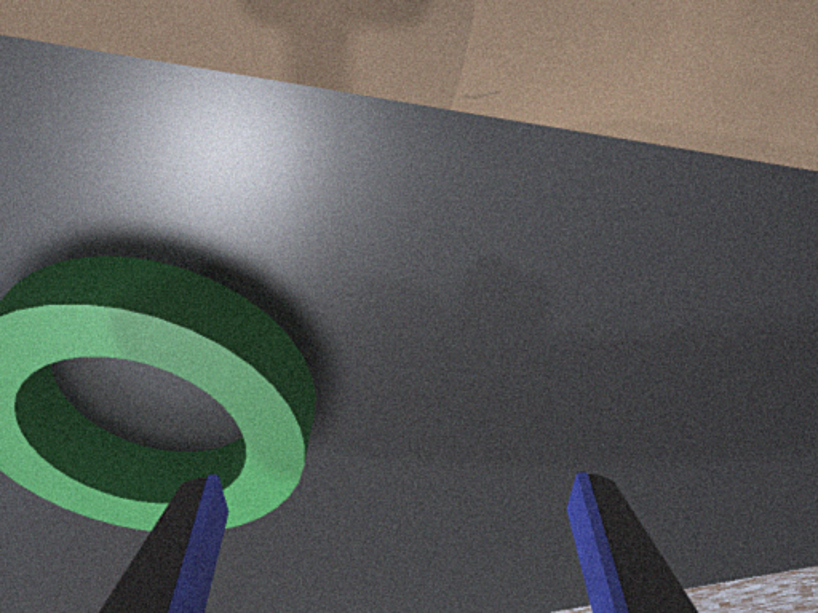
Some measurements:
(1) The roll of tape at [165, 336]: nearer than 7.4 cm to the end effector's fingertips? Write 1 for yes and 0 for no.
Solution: 0
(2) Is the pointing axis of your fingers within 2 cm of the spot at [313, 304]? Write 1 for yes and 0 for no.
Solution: 0
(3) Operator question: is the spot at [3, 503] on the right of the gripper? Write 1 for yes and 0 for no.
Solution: 0
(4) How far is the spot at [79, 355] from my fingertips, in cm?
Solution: Around 12.5 cm, I'd say.
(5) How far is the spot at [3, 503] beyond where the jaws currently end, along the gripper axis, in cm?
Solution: 10.3 cm or so.
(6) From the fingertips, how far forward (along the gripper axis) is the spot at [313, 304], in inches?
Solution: About 3.7 in, forward only.
